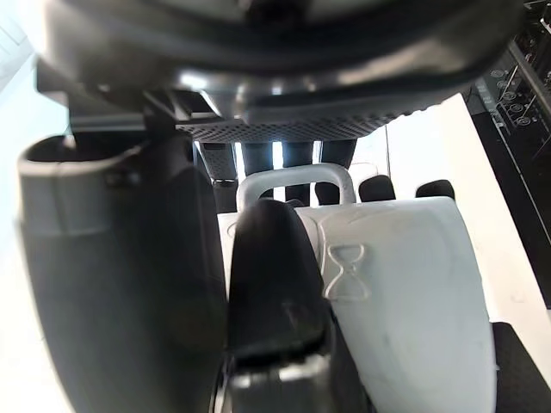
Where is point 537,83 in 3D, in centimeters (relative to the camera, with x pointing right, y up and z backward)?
(37.6, 18.7, -36.7)

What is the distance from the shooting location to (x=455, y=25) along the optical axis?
4.3 centimetres

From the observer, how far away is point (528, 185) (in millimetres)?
315

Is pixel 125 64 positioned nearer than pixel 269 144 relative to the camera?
Yes

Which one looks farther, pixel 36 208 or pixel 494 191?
pixel 494 191

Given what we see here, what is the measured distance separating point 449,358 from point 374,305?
1.8 centimetres

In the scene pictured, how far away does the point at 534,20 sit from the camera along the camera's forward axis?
434mm

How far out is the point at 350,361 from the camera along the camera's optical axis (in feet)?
0.177

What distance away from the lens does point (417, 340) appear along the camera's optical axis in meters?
0.057

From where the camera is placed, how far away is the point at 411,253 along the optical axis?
6.7 centimetres

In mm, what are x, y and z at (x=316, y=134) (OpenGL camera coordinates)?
(12, 24, -82)

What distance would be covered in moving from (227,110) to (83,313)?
46mm

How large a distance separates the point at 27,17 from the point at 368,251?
3.27 inches

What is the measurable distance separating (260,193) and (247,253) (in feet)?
0.181

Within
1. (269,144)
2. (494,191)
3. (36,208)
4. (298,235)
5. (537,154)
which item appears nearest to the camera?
(36,208)

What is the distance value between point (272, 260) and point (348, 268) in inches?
0.82

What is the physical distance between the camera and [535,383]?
56 millimetres

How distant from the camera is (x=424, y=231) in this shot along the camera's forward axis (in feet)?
0.228

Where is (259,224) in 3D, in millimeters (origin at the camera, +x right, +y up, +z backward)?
(-5, -3, -66)

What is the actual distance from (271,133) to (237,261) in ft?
0.132

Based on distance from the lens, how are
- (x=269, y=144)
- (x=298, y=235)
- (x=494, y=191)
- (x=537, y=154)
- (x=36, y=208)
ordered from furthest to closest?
(x=537, y=154) → (x=494, y=191) → (x=269, y=144) → (x=298, y=235) → (x=36, y=208)

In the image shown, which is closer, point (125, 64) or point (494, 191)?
point (125, 64)

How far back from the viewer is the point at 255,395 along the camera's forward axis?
4.9 centimetres
